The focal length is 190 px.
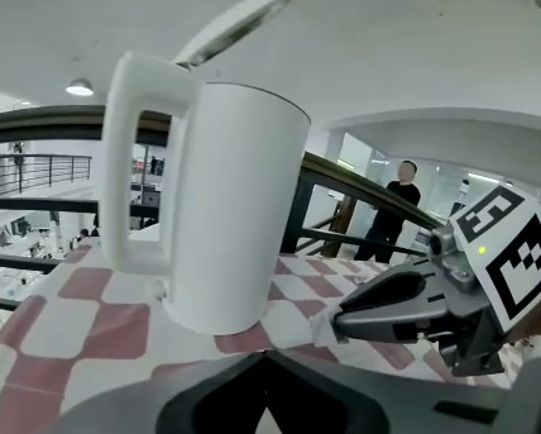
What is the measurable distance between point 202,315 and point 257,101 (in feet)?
0.650

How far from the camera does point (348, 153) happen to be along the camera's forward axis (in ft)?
13.411

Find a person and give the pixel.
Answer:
[403,192]

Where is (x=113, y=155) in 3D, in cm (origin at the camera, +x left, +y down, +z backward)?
(10.6, -4.7, -10.8)

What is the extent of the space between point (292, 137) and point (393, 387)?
0.178 meters

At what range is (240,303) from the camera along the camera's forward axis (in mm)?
179

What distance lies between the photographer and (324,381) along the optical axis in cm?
5.5

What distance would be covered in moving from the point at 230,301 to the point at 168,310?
81mm

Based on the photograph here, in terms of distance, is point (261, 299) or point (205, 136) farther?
point (261, 299)

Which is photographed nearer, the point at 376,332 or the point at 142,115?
the point at 376,332

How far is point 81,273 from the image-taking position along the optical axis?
19.9 centimetres

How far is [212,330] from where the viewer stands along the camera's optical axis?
0.573 ft

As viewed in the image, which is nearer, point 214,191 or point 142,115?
point 214,191

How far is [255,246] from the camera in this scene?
6.82 inches

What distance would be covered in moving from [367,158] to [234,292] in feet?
15.646

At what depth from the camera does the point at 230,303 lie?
173mm

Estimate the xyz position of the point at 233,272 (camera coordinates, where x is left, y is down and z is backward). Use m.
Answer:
(0.034, 0.050, -0.167)

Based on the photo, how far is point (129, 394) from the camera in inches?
1.50
